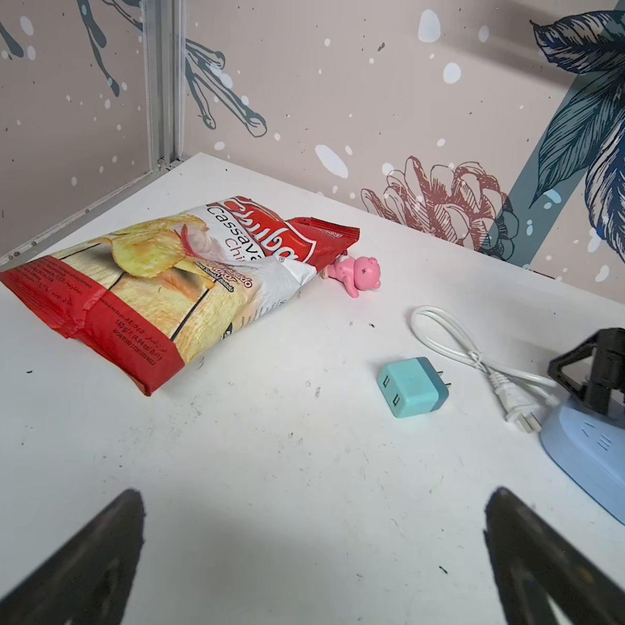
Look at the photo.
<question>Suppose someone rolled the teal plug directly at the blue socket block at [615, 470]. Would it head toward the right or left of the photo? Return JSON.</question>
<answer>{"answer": "right"}</answer>
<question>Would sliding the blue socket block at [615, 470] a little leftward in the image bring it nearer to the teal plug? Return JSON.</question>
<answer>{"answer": "yes"}</answer>
